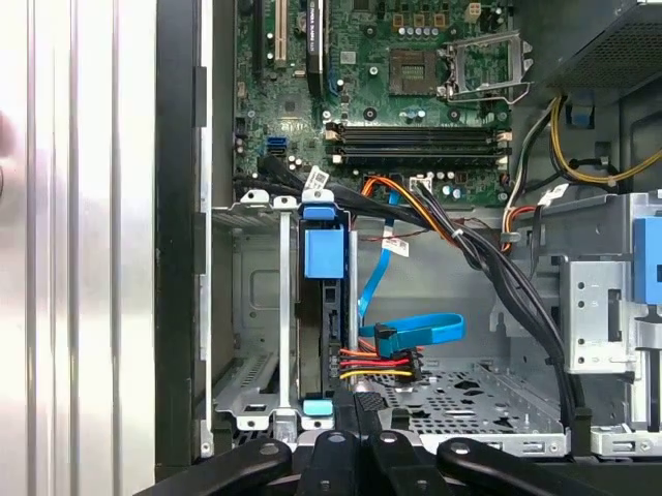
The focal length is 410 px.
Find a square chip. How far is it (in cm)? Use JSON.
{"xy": [412, 71], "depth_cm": 36.4}
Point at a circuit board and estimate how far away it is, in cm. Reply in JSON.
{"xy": [378, 40], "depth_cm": 36.5}
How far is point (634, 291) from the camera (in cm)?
21.8
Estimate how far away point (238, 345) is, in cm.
37.4
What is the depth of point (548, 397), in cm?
29.8
